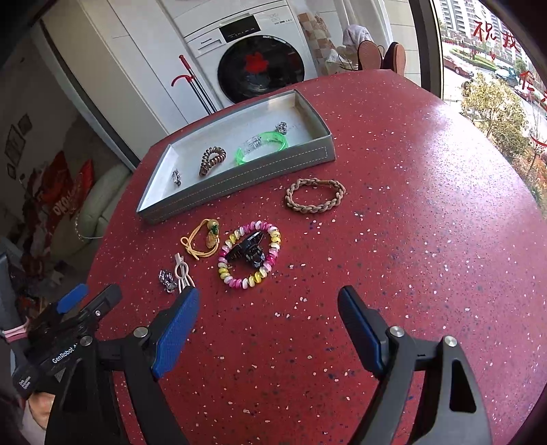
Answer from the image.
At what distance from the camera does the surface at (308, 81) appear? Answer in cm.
42.6 centimetres
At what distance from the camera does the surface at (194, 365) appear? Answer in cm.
15.8 centimetres
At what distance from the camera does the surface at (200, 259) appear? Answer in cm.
22.5 centimetres
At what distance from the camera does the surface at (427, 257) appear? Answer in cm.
13.8 centimetres
